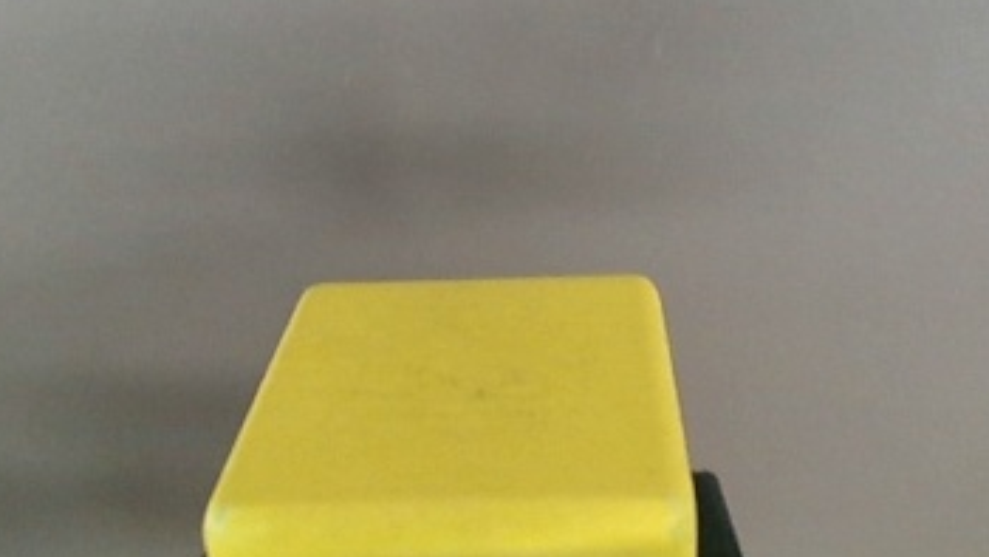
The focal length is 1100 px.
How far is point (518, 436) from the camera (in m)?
0.124
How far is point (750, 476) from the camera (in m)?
0.434
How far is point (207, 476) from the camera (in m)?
0.471
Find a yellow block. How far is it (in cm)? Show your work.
Location: (450, 532)
Endpoints: (204, 538), (693, 538)
Apparent size = 693 - 204 = 489 px
Physical size: about 5.1 cm
Distance = focal length * physical size / apparent size = 1100 * 5.1 / 489 = 11.5 cm
